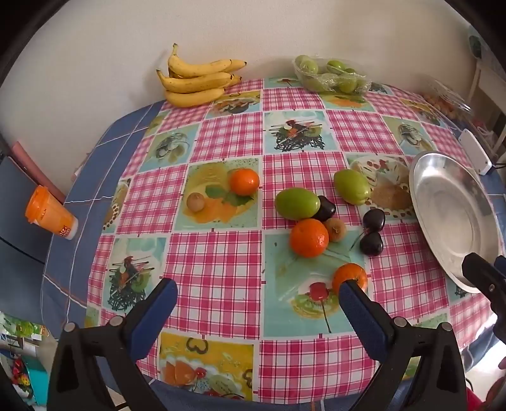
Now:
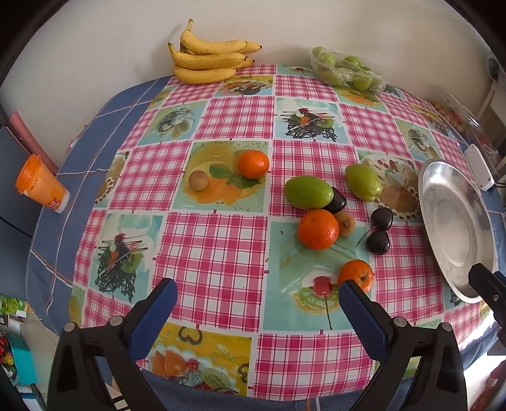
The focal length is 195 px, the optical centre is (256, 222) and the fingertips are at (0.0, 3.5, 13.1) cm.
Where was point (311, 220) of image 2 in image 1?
[300, 230]
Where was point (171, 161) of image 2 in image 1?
[170, 185]
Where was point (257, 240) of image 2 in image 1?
[253, 253]
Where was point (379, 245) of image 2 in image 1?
[373, 246]
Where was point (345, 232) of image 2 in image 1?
[336, 237]
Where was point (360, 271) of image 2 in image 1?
[352, 274]
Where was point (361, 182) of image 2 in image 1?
[349, 187]
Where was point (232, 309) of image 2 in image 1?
[234, 319]
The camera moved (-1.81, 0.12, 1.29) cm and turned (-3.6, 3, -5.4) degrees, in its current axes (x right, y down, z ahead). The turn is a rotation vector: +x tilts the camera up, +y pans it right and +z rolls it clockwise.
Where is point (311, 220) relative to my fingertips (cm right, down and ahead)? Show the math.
In image 1: (300, 230)
Lens distortion: small
With the camera's turn undone = (300, 230) rotated by (3.6, -3, 5.4) degrees = (289, 221)
Disparity in x = 289 - 311 = -22 px
Pixels from centre = 289 - 256 = 33 px
Depth = (focal length · move right - pixels from centre · move ahead) / disparity = (195 · (-1.81) - 33 · 1.29) / (-22) = (-352.95 - 42.57) / (-22) = -395.52 / (-22) = 18.0 cm
Right of the camera = (x - centre x) · depth / focal length = (311 - 256) · 18.0 / 195 = 5.1 cm
Down from the camera = (y - centre y) · depth / focal length = (220 - 222) · 18.0 / 195 = -0.2 cm
From the fingertips = (right, down, depth) - fingertips = (5.1, -0.2, 18.0) - (0.0, 3.5, 13.1) = (5.1, -3.7, 4.9) cm
Between the fingers? no
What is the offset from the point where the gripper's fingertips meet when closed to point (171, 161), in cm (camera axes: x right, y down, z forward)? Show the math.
In image 1: (170, 185)
Lens distortion: too large to triangulate
Estimated depth ≈ 25.8 cm
Right of the camera ≈ -12.5 cm
Down from the camera ≈ -9.1 cm
From the fingertips = (right, down, depth) - fingertips = (-12.5, -9.1, 25.8) - (0.0, 3.5, 13.1) = (-12.5, -12.6, 12.7) cm
Between the fingers? no
